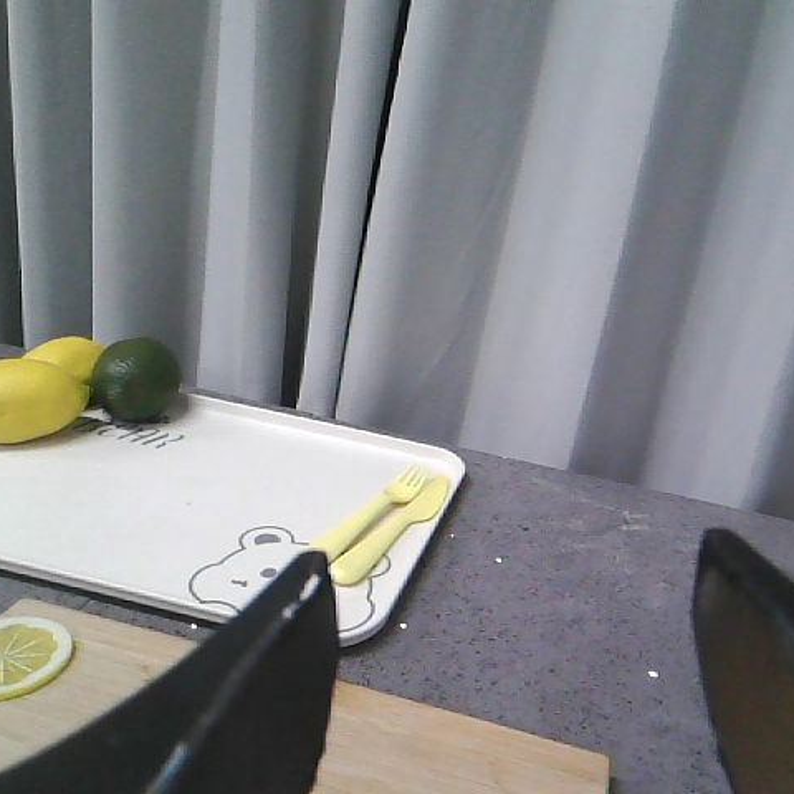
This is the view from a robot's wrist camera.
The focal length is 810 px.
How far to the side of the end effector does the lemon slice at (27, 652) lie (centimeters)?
Looks like 23.9 cm left.
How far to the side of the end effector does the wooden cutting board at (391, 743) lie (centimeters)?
Looks like 5.9 cm left.
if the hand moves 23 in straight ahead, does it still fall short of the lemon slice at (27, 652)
no
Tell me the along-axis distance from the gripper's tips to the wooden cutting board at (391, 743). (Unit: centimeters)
About 20.4 cm, forward only.
